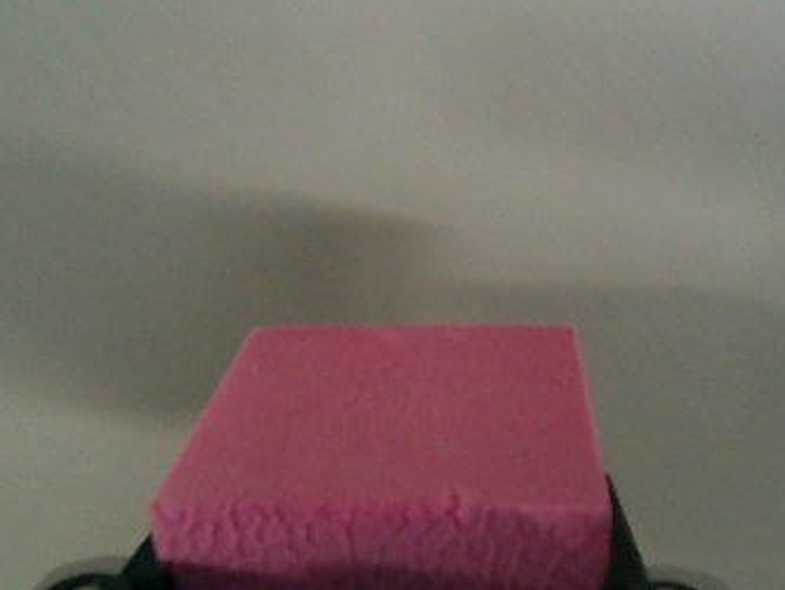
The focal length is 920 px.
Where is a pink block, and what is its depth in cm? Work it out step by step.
Position in the image: (383, 506)
Opposite edges: (154, 539), (607, 539)
Size in the image = 607 - 154 = 453 px
Physical size ≈ 5.9 cm
Distance from the camera = focal length × physical size / size in the image = 920 × 5.9 / 453 = 12.0 cm
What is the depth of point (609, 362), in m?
0.239
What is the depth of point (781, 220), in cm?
22.5
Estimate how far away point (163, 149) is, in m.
0.223
